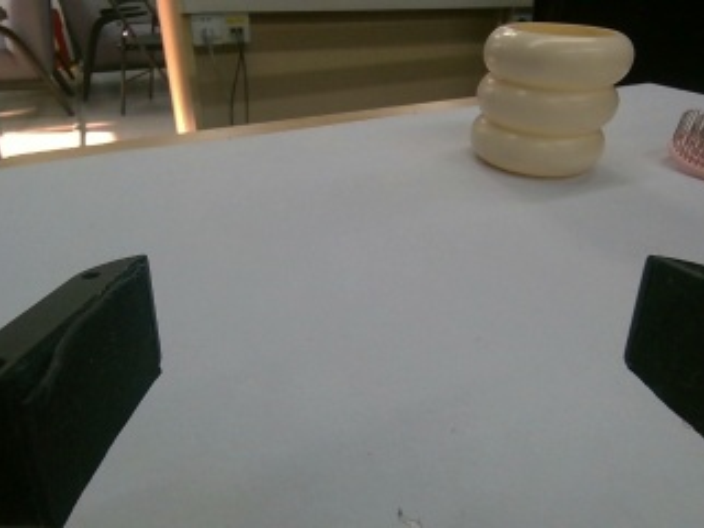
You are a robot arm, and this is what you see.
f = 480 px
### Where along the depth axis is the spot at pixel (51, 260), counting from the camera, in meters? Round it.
0.26

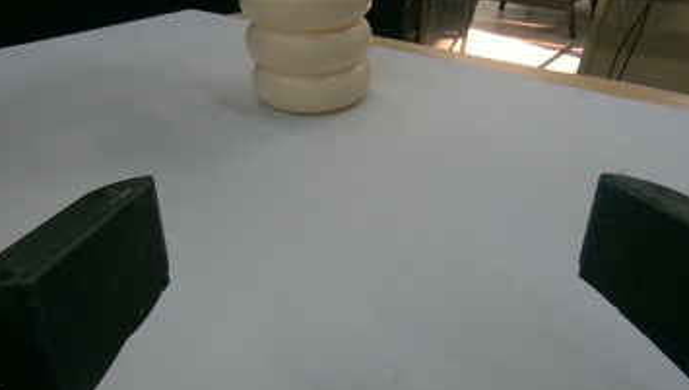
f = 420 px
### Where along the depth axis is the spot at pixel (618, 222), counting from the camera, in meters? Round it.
0.08

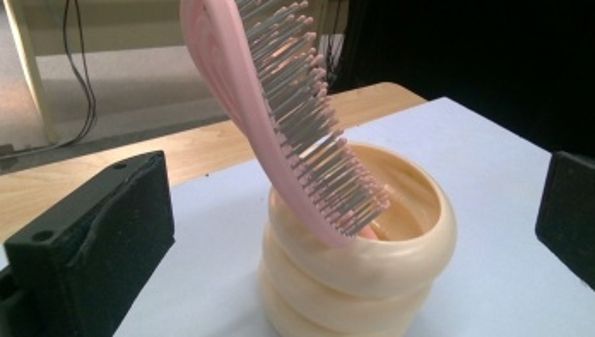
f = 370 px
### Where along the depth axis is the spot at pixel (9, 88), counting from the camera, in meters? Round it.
1.70

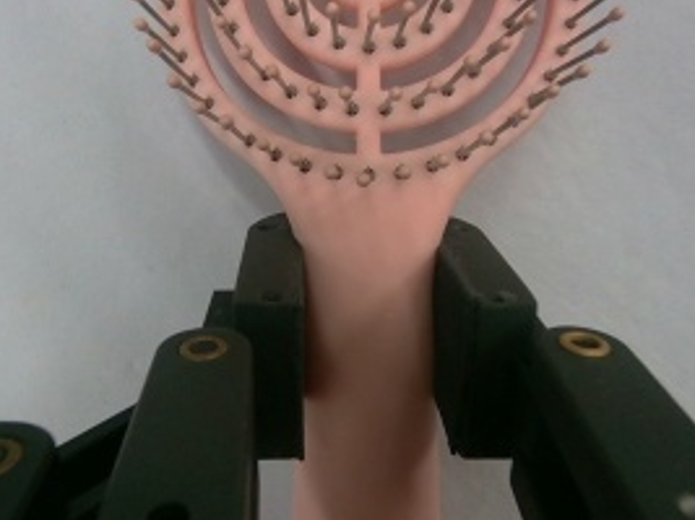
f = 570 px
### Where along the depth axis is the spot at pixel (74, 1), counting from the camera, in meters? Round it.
0.11

